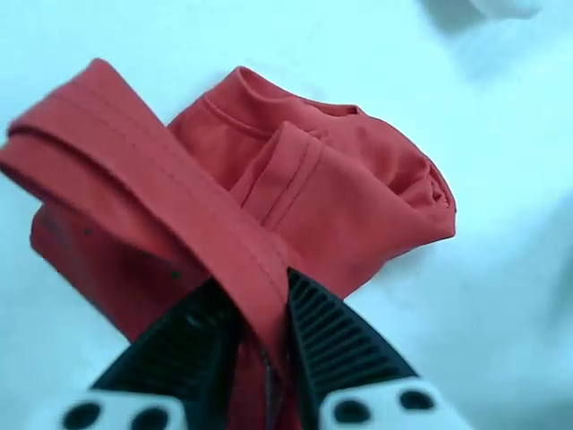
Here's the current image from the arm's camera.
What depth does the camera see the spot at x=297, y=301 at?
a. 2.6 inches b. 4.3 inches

b. 4.3 inches

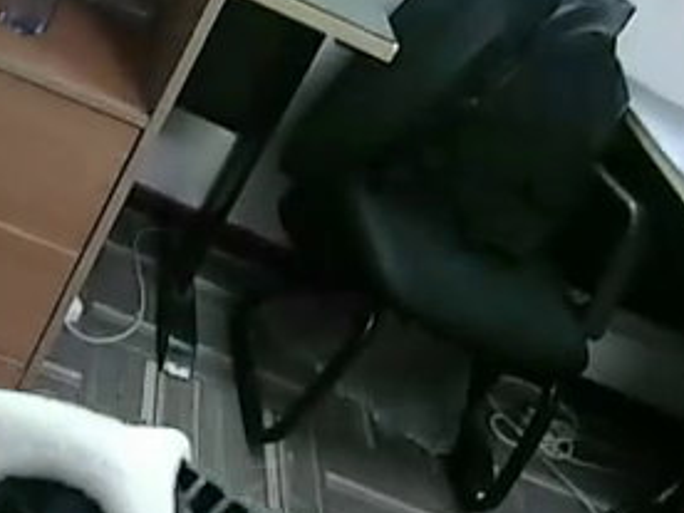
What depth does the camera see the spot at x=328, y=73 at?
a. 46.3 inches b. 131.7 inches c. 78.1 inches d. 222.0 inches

c. 78.1 inches

